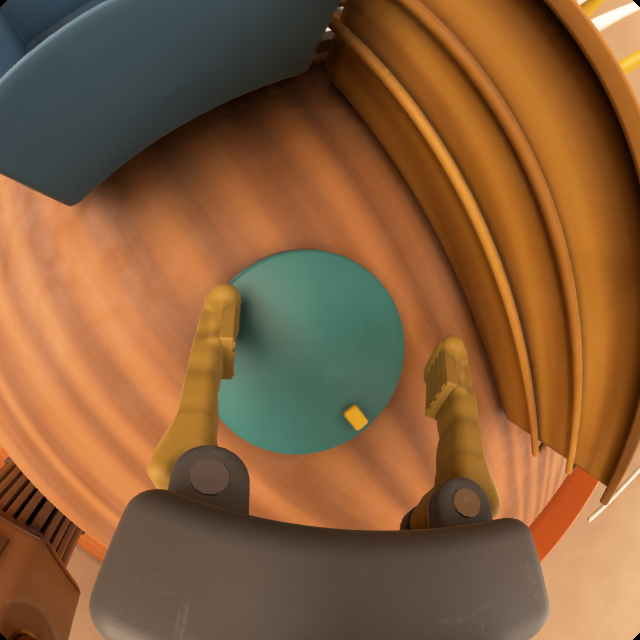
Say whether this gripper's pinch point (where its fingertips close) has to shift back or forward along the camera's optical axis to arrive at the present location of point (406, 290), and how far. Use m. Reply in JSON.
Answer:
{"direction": "forward", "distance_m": 0.048}

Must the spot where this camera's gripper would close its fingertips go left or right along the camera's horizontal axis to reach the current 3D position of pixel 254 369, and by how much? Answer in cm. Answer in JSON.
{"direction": "left", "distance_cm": 4.5}

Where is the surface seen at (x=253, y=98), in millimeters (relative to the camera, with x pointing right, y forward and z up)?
(-45, 135, 149)

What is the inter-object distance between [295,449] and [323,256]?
12.0cm

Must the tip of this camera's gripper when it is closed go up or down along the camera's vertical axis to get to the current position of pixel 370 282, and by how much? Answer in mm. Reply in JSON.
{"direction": "up", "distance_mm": 29}

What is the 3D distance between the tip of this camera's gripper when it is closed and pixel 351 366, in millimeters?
31

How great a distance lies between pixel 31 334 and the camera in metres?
0.108

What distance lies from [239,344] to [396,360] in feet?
0.326

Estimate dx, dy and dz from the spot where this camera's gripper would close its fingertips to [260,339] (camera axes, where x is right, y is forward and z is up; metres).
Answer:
(-0.042, 0.005, -0.004)

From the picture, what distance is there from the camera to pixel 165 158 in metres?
0.126

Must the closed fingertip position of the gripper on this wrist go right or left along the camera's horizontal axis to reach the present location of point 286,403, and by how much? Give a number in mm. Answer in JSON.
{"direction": "left", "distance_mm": 29}

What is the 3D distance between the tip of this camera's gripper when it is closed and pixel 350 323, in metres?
0.021

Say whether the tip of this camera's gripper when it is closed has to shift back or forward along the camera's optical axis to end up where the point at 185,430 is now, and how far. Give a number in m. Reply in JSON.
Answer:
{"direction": "back", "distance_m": 0.076}

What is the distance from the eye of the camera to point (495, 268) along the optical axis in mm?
129

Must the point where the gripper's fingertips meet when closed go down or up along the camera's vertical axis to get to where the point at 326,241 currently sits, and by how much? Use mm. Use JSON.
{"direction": "up", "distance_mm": 55}

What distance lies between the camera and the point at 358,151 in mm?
161

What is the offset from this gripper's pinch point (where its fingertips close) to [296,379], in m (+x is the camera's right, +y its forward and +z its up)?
(-0.023, 0.011, -0.026)

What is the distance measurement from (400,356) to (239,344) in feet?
0.336

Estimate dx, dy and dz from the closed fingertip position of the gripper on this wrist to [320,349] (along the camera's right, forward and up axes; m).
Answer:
(-0.010, 0.012, -0.010)

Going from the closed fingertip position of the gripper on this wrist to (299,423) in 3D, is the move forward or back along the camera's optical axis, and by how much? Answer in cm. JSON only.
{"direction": "forward", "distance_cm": 1.8}
